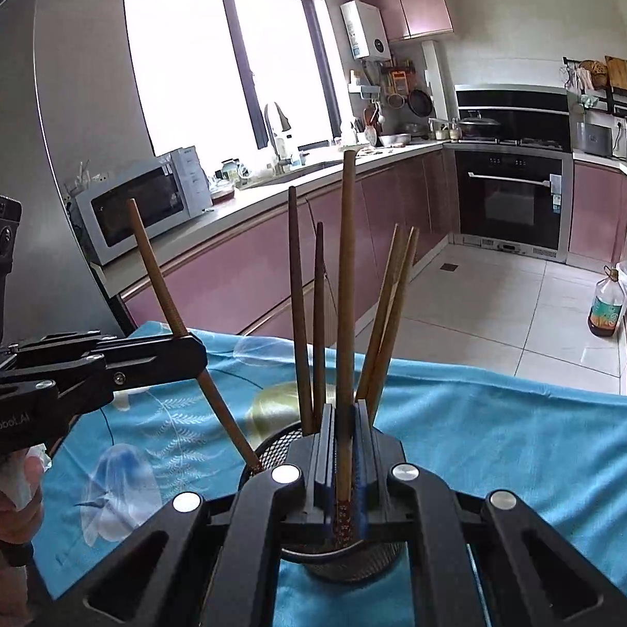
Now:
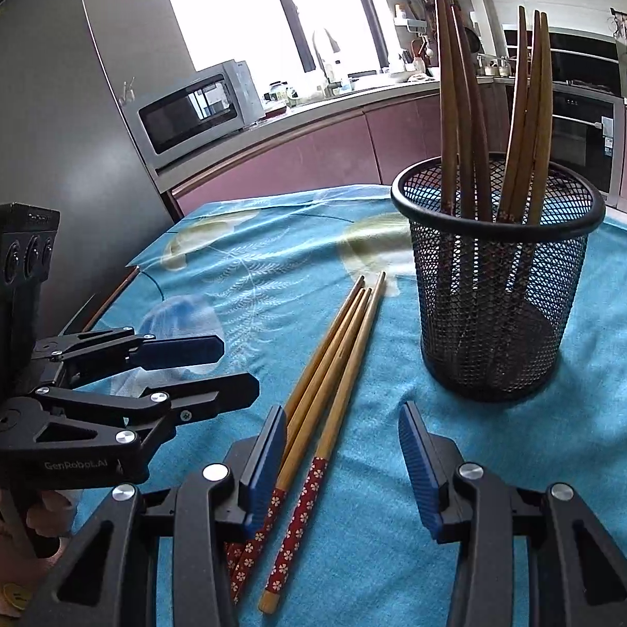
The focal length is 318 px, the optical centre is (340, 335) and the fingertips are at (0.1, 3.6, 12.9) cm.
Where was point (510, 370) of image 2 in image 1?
[351, 567]
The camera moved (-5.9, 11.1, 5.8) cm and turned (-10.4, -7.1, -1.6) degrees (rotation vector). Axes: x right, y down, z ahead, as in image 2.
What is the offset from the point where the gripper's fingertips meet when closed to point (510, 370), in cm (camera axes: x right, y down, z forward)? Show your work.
Match in image 1: (351, 567)
Lens distortion: too large to triangulate
Estimated depth: about 13.2 cm
Right of the camera: about 7.8 cm
Down from the camera: about 1.6 cm
From the fingertips = (right, down, depth) - fingertips = (7.8, 1.6, 13.2) - (0.1, 3.6, 12.9) = (7.7, -2.0, 0.3) cm
Between the fingers? no
